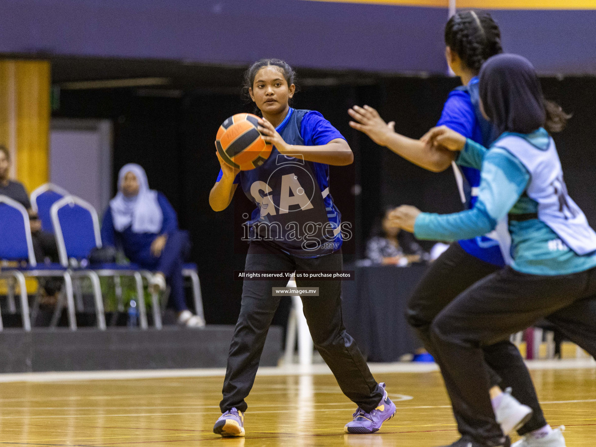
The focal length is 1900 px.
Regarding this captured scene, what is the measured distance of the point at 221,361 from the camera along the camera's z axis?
1839cm

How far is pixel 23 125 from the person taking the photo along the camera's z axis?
857 inches

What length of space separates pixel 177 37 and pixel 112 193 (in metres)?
8.53

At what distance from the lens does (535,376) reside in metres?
15.9

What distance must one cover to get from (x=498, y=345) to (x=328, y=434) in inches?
73.1

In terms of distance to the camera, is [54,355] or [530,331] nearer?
[54,355]

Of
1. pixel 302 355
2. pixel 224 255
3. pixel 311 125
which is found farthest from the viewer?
pixel 224 255

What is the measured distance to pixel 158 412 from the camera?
10.4 meters

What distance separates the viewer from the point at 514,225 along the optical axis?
599 centimetres

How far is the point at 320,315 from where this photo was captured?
26.6 feet

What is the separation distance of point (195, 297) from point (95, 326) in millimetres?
1226

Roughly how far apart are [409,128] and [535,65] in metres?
2.36

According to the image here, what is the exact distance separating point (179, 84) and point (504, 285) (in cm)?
2109

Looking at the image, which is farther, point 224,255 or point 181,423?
point 224,255

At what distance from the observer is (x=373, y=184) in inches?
981

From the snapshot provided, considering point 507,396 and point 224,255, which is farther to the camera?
point 224,255

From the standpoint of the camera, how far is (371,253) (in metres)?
21.7

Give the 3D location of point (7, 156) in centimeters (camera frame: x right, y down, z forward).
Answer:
(-281, -65, 1839)

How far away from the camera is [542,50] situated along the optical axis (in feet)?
70.2

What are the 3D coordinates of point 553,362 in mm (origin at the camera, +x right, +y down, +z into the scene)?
(2771, 1511, 20552)

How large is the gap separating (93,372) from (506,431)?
37.9 ft

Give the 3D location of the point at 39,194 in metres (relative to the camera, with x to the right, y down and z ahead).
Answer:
(-2.66, -0.30, 19.57)

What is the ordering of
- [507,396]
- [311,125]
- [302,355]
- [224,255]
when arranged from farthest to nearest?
[224,255] → [302,355] → [311,125] → [507,396]
